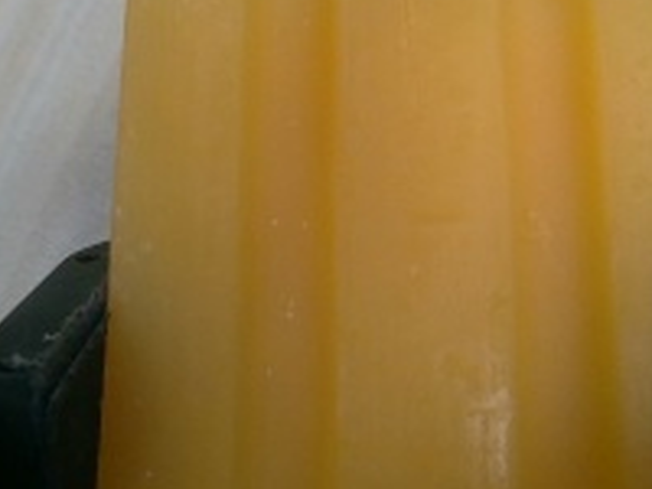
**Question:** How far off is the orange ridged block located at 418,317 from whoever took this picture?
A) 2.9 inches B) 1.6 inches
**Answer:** A) 2.9 inches

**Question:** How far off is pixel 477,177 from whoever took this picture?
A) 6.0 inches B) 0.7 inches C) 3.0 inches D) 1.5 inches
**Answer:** C) 3.0 inches

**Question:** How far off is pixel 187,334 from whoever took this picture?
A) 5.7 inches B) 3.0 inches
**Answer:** B) 3.0 inches

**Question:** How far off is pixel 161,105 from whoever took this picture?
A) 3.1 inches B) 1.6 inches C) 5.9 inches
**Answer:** A) 3.1 inches

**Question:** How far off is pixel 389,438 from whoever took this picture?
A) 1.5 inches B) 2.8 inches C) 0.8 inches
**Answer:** B) 2.8 inches

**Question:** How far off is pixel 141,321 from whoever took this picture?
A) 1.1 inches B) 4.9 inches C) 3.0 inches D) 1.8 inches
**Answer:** C) 3.0 inches

